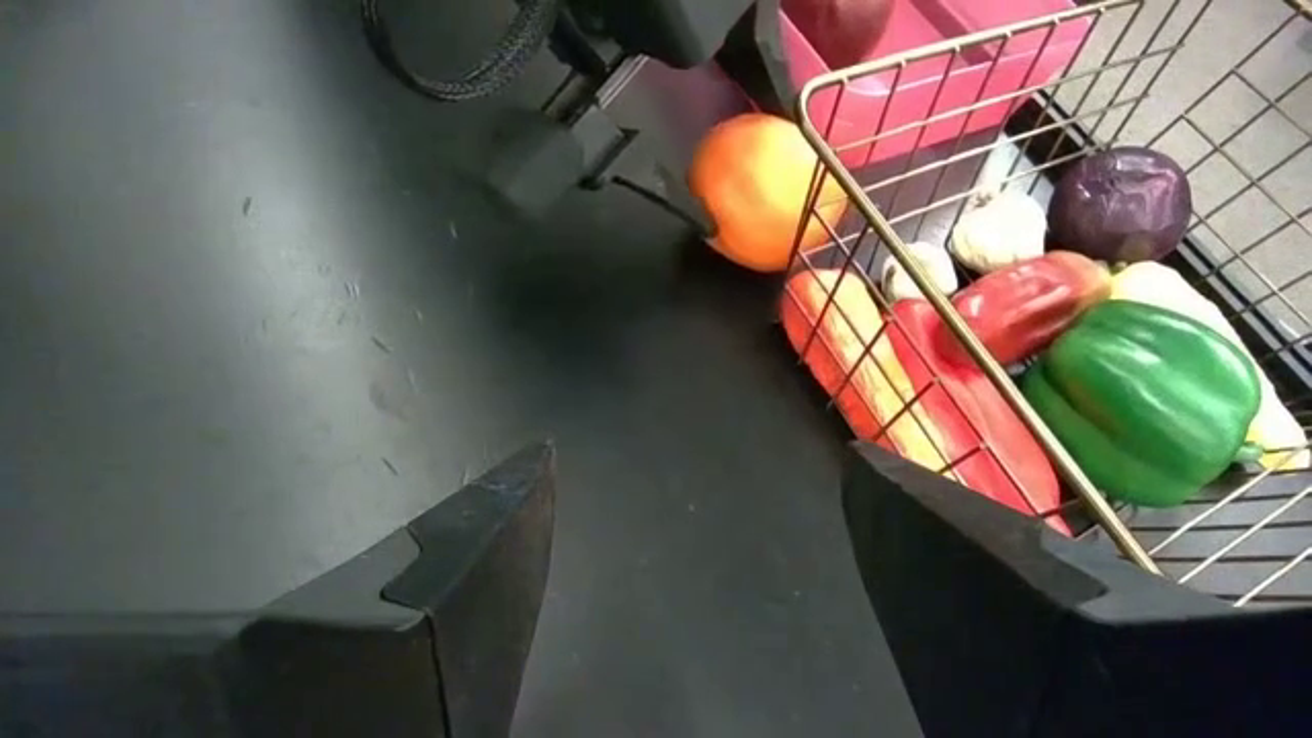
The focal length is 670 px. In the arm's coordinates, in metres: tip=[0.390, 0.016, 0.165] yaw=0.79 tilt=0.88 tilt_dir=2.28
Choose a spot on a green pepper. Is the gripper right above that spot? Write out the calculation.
Green pepper: pixel (1146, 400)
Going straight down, the gripper lands at: (635, 629)
Offset right in the picture ≈ 0.198 m
Offset up in the picture ≈ 0.078 m
Picture right, in the arm's axes = (cos(yaw), sin(yaw)) = (cos(0.79), sin(0.79)) = (0.704, 0.710)
Picture up, in the arm's axes = (-sin(yaw), cos(yaw)) = (-0.710, 0.704)
Move = offset right · picture right + offset up · picture up = 0.198 · (0.704, 0.710) + 0.078 · (-0.710, 0.704) = (0.084, 0.195) m
Goal = tip + move = (0.390, 0.016) + (0.084, 0.195) = (0.474, 0.211) m
Length of the move = √(0.084² + 0.195²) = 0.212 m
Lined up (within 0.02 m)? 0.212 ≥ 0.02, so no
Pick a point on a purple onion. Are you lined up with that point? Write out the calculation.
Purple onion: pixel (1118, 203)
Going straight down, the gripper lands at: (635, 629)
Offset right in the picture ≈ 0.243 m
Offset up in the picture ≈ 0.202 m
Picture right, in the arm's axes = (cos(yaw), sin(yaw)) = (cos(0.79), sin(0.79)) = (0.704, 0.710)
Picture up, in the arm's axes = (-sin(yaw), cos(yaw)) = (-0.710, 0.704)
Move = offset right · picture right + offset up · picture up = 0.243 · (0.704, 0.710) + 0.202 · (-0.710, 0.704) = (0.028, 0.315) m
Goal = tip + move = (0.390, 0.016) + (0.028, 0.315) = (0.418, 0.331) m
Length of the move = √(0.028² + 0.315²) = 0.316 m
Lined up (within 0.02 m)? 0.316 ≥ 0.02, so no
